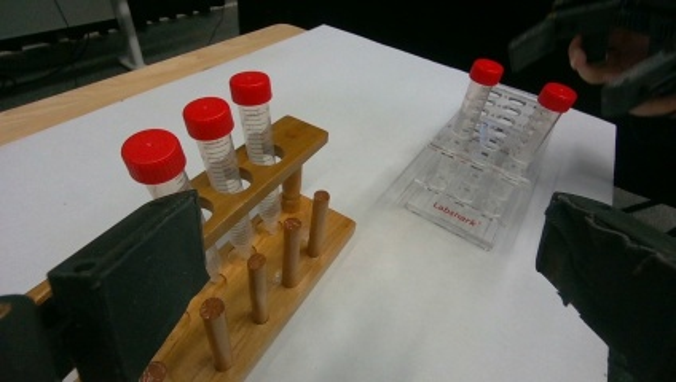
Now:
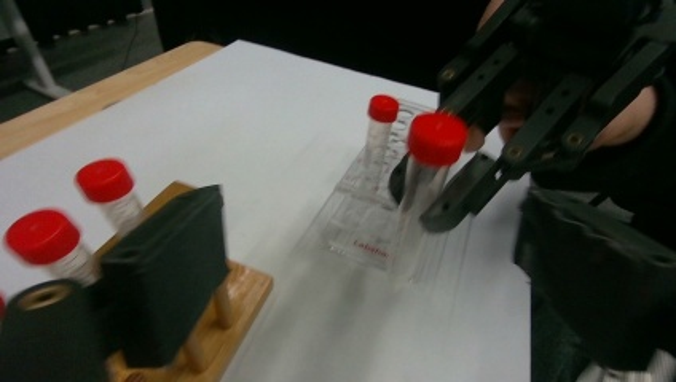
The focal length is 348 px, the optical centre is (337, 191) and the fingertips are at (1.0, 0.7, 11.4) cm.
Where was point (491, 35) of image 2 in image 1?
out of view
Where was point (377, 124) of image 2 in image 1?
[476, 88]
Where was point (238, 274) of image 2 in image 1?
[328, 211]
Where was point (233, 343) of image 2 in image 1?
[318, 270]
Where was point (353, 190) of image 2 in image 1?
[444, 148]
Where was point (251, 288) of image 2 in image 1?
[336, 227]
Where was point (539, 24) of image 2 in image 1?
out of view
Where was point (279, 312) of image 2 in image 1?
[359, 255]
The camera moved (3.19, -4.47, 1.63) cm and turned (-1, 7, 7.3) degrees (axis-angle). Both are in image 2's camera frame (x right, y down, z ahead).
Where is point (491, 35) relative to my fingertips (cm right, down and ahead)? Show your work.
In image 1: out of view, so can't triangulate
Depth by eye ≈ 17.1 cm
Right of the camera = (x - centre x) * depth / focal length = (491 - 337) * 17.1 / 348 = 7.6 cm
Down from the camera = (y - centre y) * depth / focal length = (35 - 191) * 17.1 / 348 = -7.7 cm
Offset = (right, down, depth) - fingertips = (7.6, -7.7, 17.1) - (1.0, 0.7, 11.4) = (6.6, -8.4, 5.7) cm
Between the fingers? no
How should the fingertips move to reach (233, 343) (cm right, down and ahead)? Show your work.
In image 1: (318, 270)
Lens distortion: small
Corrected for the turn = (318, 270) rotated by (1, -7, -7.3) degrees = (285, 269)
Disparity in y = 269 - 343 = -74 px
Pixels from centre = 269 - 191 = 78 px
Depth = (focal length * move down - pixels from centre * move ahead) / disparity = (348 * (-4.47) - 78 * 1.63) / (-74) = (-1555.56 - 127.14) / (-74) = -1682.7 / (-74) = 22.7 cm
Right of the camera = (x - centre x) * depth / focal length = (233 - 337) * 22.7 / 348 = -6.8 cm
Down from the camera = (y - centre y) * depth / focal length = (343 - 191) * 22.7 / 348 = 9.9 cm
Offset = (right, down, depth) - fingertips = (-6.8, 9.9, 22.7) - (1.0, 0.7, 11.4) = (-7.8, 9.2, 11.3) cm
Between the fingers? no
